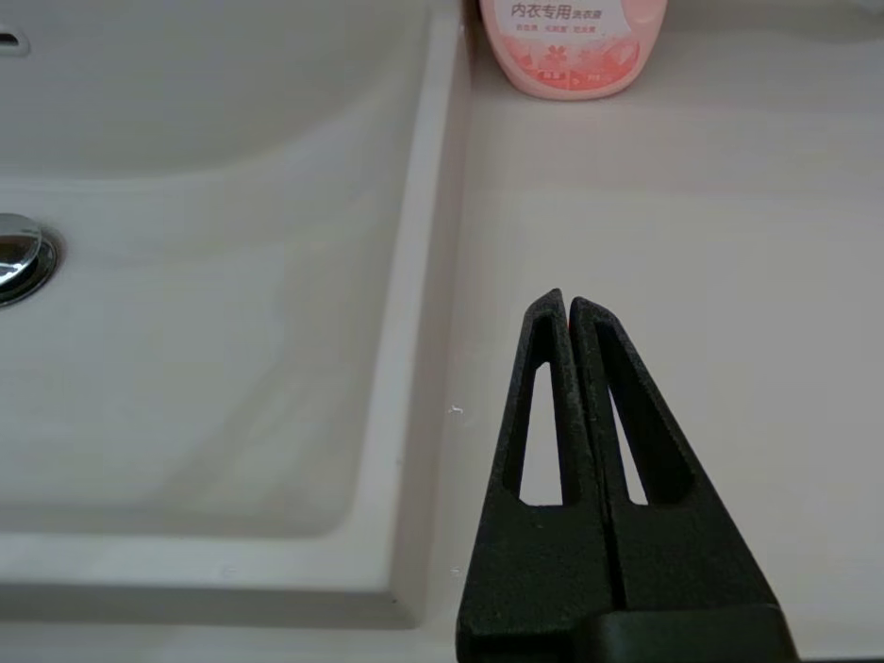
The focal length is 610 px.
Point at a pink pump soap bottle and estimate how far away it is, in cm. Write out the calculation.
Pixel: (574, 45)
Edge pixels: (493, 49), (651, 49)
Apparent size = 651 - 493 = 158 px
Real size ~ 9.5 cm
Depth = focal length * real size / apparent size = 610 * 9.5 / 158 = 36.7 cm
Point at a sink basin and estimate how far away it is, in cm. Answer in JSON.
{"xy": [183, 411], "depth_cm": 33.1}
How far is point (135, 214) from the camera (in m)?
0.415
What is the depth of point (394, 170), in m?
0.308
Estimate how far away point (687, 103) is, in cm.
38.7
